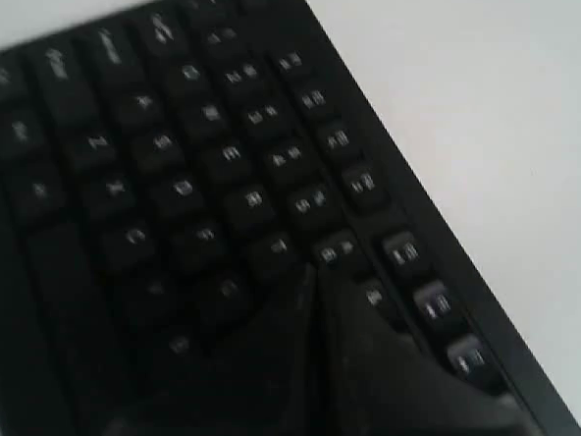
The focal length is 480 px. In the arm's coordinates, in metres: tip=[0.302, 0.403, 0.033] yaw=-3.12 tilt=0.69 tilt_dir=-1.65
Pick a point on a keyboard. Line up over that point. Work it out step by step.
Keyboard: pixel (195, 152)
Going straight down, the gripper lands at: (305, 329)
Error right in the picture ≈ -0.038 m
Error up in the picture ≈ 0.057 m
Picture right, in the arm's axes = (cos(yaw), sin(yaw)) = (cos(-3.12), sin(-3.12)) = (-1.000, -0.022)
Picture up, in the arm's axes = (-sin(yaw), cos(yaw)) = (0.022, -1.000)
Move = error right × picture right + error up × picture up = -0.038 × (-1.000, -0.022) + 0.057 × (0.022, -1.000) = (0.039, -0.056) m
Goal = tip + move = (0.302, 0.403) + (0.039, -0.056) = (0.341, 0.347) m
Distance to move = √(0.039² + (-0.056)²) = 0.068 m
Lined up to begin with (within 0.02 m)? 0.068 ≥ 0.02, so no
